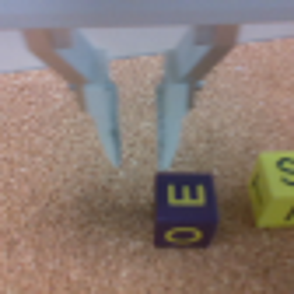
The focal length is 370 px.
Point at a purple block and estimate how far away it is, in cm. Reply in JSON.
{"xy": [187, 215], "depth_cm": 20.9}
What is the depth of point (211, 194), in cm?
21.6
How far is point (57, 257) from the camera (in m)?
0.225
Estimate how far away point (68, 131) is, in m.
0.290
